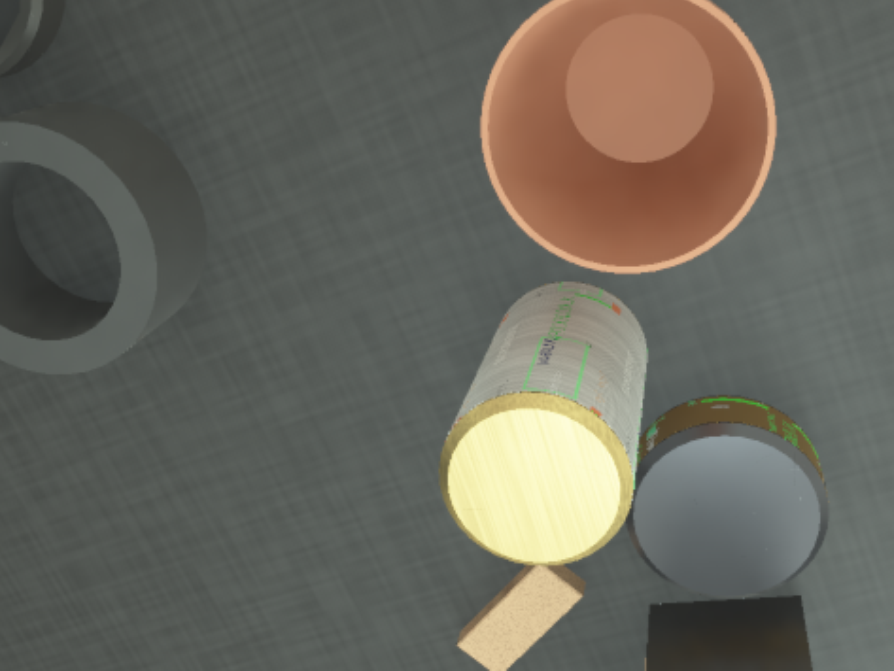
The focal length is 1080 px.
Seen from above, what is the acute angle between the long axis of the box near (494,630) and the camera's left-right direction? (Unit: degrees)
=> 53
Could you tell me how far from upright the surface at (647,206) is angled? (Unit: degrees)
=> 12
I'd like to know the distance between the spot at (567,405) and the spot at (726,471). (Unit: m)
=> 0.12
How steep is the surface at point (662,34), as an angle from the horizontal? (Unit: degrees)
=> 0
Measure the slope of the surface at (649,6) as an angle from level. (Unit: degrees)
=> 70
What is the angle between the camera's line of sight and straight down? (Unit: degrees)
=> 25
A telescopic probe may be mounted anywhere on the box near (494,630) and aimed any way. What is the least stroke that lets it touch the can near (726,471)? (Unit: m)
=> 0.04
